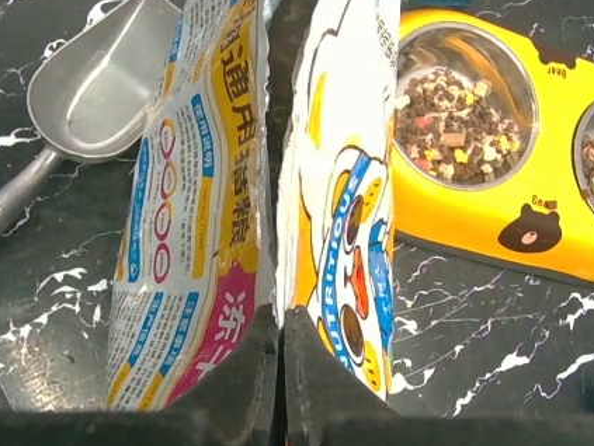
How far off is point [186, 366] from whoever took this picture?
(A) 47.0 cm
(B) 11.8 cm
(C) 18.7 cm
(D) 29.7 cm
(C)
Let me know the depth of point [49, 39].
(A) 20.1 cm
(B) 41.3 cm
(B)
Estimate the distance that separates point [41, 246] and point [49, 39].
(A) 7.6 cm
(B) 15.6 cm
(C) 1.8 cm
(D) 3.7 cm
(B)
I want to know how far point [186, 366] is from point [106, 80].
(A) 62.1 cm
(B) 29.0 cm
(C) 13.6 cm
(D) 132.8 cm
(B)
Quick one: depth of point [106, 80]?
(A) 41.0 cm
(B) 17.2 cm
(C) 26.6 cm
(A)
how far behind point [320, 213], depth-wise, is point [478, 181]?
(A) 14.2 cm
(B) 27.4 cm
(B)
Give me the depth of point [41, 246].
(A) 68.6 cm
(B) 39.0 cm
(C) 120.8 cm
(B)
